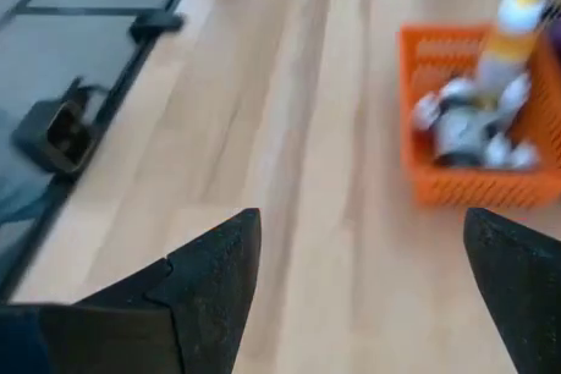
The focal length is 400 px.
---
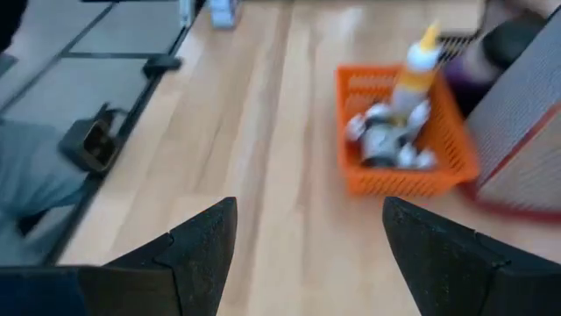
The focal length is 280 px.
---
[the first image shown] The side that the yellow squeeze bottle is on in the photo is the right.
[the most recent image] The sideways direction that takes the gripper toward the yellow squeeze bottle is right.
